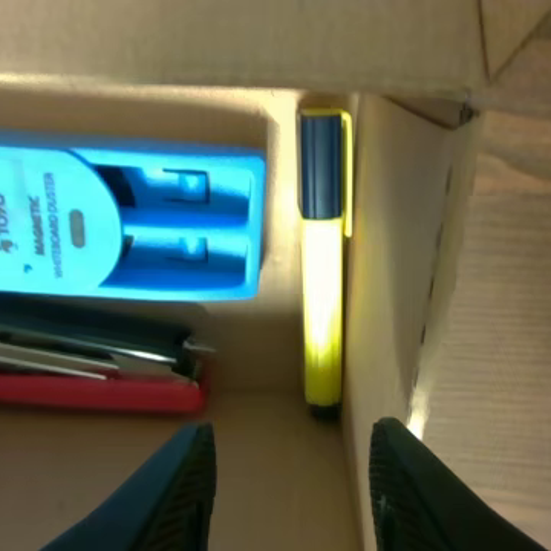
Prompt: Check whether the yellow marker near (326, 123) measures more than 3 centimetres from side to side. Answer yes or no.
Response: no

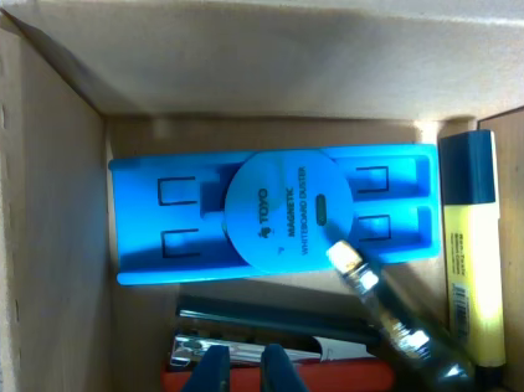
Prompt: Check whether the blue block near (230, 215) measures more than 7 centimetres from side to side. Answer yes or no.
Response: no

